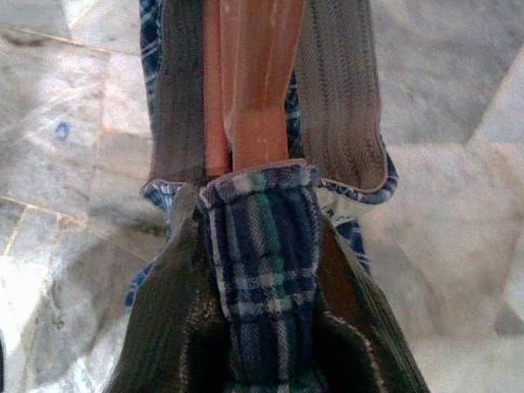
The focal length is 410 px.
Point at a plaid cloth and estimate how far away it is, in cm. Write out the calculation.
Pixel: (261, 214)
Endpoints: (221, 305), (315, 294)
Apparent size = sqrt((315 - 221)**2 + (305 - 294)**2) = 95 px
Actual size ~ 1.4 cm
Distance from the camera = focal length * actual size / apparent size = 410 * 1.4 / 95 = 6.0 cm
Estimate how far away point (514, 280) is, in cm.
69.7
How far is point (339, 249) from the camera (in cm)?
7.2
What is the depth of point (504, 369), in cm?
67.1
